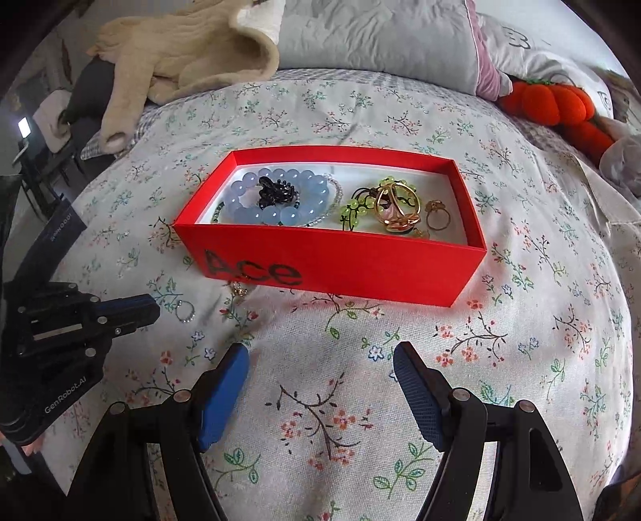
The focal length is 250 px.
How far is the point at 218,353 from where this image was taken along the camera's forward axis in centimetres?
14.5

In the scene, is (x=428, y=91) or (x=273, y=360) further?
(x=428, y=91)

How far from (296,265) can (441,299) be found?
0.296ft

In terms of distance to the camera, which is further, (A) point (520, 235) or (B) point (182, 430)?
(A) point (520, 235)

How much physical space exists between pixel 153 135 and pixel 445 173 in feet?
2.168

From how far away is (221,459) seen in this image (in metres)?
0.100

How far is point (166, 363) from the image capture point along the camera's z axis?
0.141 metres

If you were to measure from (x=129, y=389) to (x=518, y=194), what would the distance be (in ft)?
1.375

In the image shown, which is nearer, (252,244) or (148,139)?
(252,244)

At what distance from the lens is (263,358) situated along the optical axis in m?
0.136

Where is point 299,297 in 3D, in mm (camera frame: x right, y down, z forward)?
(-14, 10, 158)

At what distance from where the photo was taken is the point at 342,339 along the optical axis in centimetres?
13.9

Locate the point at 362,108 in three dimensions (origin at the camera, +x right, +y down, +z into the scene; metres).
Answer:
(0.065, -0.280, 0.321)

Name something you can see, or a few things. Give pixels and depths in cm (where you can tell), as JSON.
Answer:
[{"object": "blue bead bracelet", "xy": [276, 200]}, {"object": "small silver ring", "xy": [184, 310]}, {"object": "small gold earring", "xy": [239, 289], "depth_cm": 17.0}, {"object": "beige blanket", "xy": [180, 52]}, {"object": "grey pillow", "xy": [372, 36]}, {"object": "orange plush", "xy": [553, 104]}]

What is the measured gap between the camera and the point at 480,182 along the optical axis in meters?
0.219

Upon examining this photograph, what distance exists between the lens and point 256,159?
18.0cm

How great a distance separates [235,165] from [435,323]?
0.191 metres

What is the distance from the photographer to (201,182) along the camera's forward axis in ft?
0.800
